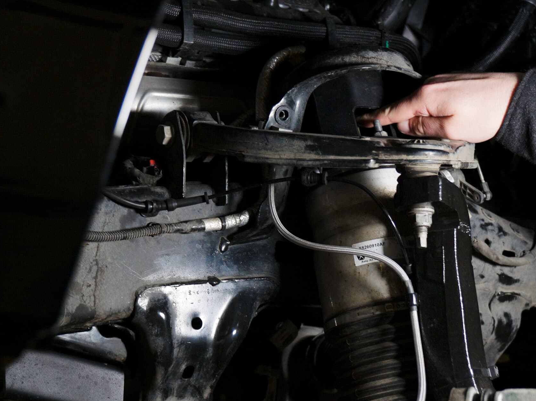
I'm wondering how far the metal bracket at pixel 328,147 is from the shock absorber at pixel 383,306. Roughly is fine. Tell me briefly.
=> ~20 centimetres
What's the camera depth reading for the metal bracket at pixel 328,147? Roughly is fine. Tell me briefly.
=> It's about 105 centimetres away.
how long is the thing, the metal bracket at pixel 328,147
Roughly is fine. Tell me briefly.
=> Roughly 31 centimetres.
